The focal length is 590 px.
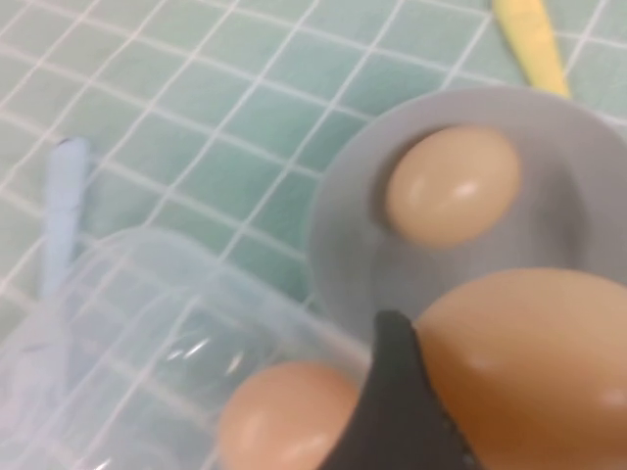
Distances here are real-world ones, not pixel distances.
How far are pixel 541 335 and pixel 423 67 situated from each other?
197mm

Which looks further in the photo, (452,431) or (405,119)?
(405,119)

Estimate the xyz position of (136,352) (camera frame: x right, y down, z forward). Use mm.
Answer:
(-66, 44, 234)

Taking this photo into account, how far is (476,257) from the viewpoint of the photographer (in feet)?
0.731

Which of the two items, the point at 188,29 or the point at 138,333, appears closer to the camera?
the point at 138,333

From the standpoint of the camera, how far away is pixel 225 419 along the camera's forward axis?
194 millimetres

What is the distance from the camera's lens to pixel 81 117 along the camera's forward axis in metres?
0.301

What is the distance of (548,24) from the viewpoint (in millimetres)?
258

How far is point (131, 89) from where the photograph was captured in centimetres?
30.2

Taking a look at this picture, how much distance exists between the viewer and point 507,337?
95mm

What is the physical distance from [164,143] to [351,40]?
0.102 m

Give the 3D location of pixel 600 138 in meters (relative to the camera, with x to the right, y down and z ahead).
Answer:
(0.100, -0.035, 0.204)

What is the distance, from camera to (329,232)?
216mm

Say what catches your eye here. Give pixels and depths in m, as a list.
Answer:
- bowl (342, 225): 0.222 m
- egg (535, 356): 0.092 m

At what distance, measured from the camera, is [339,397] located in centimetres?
18.7

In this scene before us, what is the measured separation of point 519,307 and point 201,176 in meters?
0.191

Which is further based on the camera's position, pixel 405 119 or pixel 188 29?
pixel 188 29

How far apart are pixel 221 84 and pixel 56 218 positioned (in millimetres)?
100
